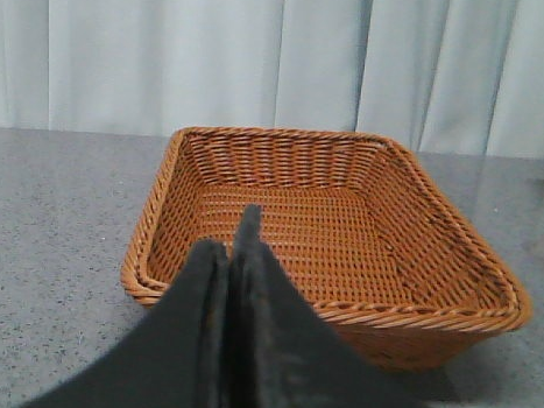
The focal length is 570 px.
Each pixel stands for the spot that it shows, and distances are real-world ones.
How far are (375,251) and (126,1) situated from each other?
0.454m

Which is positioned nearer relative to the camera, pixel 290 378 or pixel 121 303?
pixel 290 378

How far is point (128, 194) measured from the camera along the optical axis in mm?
598

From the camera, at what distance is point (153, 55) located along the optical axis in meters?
0.744

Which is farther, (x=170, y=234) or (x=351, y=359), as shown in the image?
(x=170, y=234)

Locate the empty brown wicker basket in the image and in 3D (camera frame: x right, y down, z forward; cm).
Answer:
(410, 311), at (7.6, 5.9, 32.9)

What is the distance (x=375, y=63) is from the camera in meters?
0.759

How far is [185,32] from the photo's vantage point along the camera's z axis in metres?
0.735

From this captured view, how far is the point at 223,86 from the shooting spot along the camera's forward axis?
77.2cm

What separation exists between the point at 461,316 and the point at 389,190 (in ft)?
0.804

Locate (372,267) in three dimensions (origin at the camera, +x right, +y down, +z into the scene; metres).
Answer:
(0.082, 0.051, 0.483)

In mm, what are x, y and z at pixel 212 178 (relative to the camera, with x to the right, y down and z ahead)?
(-64, -27, 611)

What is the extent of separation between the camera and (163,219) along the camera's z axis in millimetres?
434

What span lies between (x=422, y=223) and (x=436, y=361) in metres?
0.138

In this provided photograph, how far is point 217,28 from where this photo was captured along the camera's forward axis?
73.6 cm

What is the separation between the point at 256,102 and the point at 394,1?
0.723 ft

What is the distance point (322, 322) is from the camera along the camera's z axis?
88mm

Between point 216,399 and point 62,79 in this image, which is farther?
point 62,79
